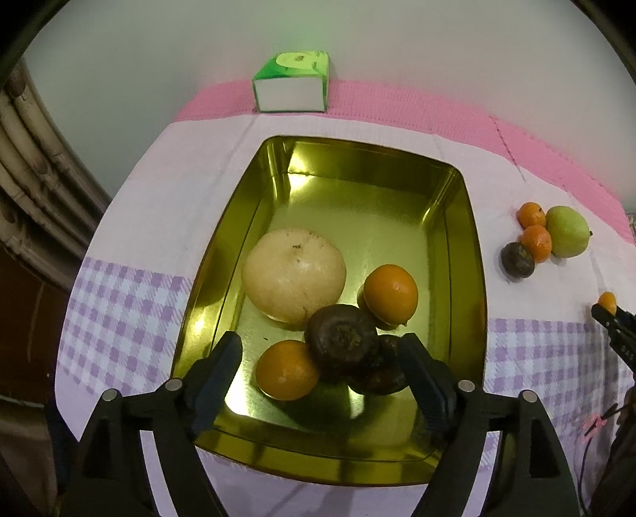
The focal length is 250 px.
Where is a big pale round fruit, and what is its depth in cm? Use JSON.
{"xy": [293, 275], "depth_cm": 13.3}
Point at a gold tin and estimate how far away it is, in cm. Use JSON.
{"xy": [475, 318], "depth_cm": 12.9}
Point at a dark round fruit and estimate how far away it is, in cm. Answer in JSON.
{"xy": [341, 341], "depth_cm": 12.4}
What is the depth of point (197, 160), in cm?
24.4
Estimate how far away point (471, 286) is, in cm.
14.3
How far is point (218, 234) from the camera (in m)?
0.145
